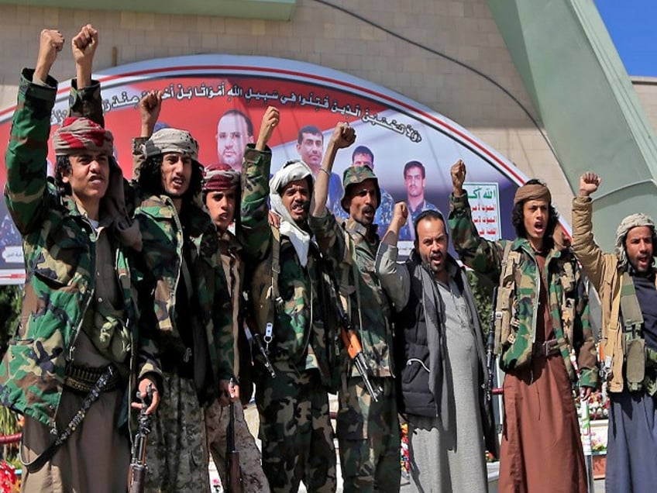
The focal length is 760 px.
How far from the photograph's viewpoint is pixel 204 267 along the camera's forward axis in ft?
9.32

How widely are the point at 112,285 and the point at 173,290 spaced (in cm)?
22

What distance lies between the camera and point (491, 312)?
4.02 m

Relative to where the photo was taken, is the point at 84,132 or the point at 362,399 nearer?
the point at 84,132

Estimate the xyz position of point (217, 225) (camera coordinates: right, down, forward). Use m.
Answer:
(-0.48, -0.09, 3.29)

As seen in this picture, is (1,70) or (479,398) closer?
(479,398)

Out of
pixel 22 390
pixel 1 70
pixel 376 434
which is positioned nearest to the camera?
pixel 22 390

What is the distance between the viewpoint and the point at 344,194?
155 inches

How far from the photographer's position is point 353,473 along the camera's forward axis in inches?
132

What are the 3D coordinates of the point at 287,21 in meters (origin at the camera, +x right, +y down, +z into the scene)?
(-0.42, -2.30, 7.81)

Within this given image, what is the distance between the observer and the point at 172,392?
2656 millimetres

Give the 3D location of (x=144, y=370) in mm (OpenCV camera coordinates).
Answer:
(-600, 405, 2486)

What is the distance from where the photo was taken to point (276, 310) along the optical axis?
3.30 meters

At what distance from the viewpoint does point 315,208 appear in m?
3.44

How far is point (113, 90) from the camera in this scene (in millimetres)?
7141

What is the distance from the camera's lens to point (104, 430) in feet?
7.80

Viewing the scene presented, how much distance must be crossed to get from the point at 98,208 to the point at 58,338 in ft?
1.62

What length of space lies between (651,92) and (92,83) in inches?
290

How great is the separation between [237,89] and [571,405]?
4815mm

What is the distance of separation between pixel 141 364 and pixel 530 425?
207 centimetres

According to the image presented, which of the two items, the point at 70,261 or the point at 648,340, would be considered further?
the point at 648,340

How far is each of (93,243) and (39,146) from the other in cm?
36

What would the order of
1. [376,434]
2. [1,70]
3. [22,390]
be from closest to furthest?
[22,390] → [376,434] → [1,70]
